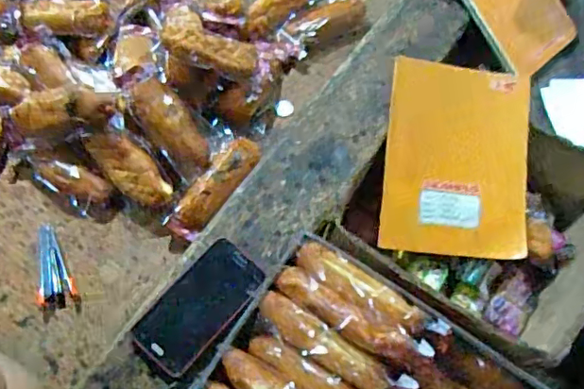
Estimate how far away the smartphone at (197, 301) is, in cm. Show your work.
Opposite edges: (246, 256), (148, 362)
True size across the view: about 15.2 cm
Apparent size = sqrt((246 - 148)^2 + (362 - 256)^2) = 144 px
Focal length: about 530 px
Distance from the camera = focal length * true size / apparent size = 530 * 15.2 / 144 = 55.9 cm
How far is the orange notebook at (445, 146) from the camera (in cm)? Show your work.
Opposite edges: (451, 65), (451, 256)
True size across the view: about 21.2 cm
Apparent size = 256 - 65 = 191 px
Distance from the camera = focal length * true size / apparent size = 530 * 21.2 / 191 = 58.8 cm
